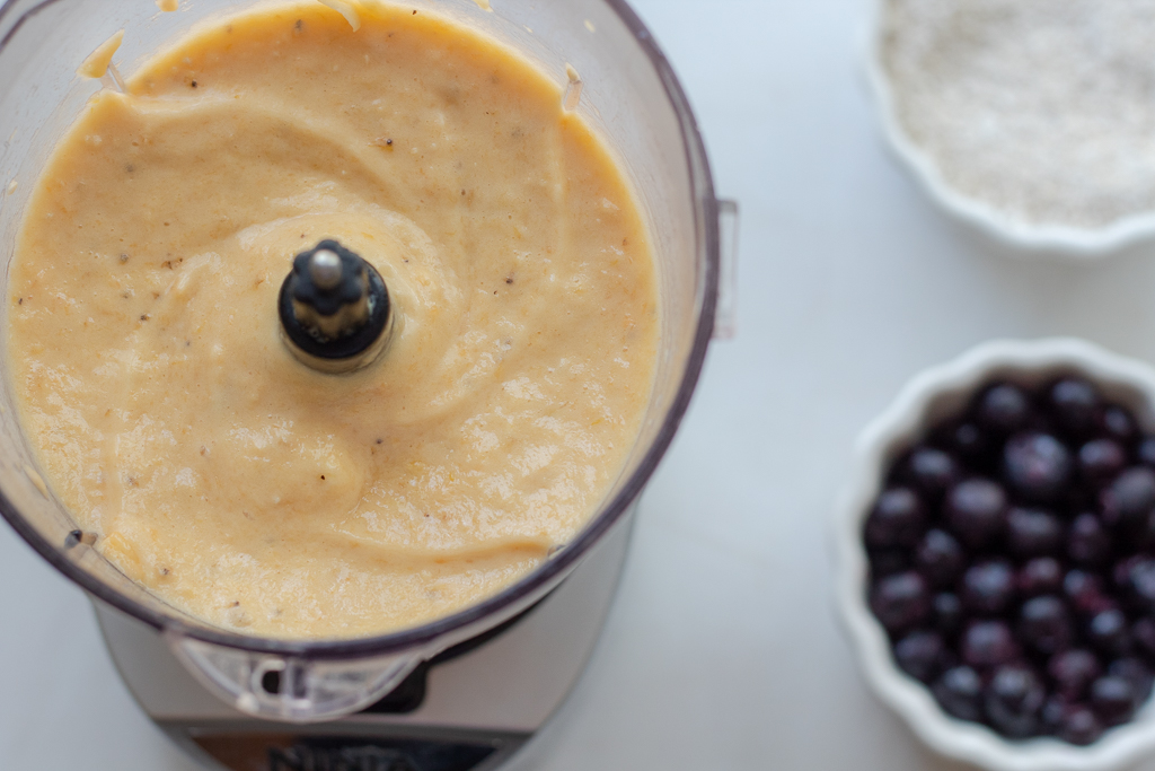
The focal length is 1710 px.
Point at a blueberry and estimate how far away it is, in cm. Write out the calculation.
Position in the image: (976, 511)
Opposite edges: (972, 479), (979, 546)
Size in pixels = √((979 - 972)² + (546 - 479)²) = 67 px
Actual size ≈ 1.2 cm
Depth = focal length · actual size / size in pixels = 1710 · 1.2 / 67 = 30.6 cm
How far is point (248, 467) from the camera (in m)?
0.250
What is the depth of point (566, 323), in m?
0.257
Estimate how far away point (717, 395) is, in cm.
31.9
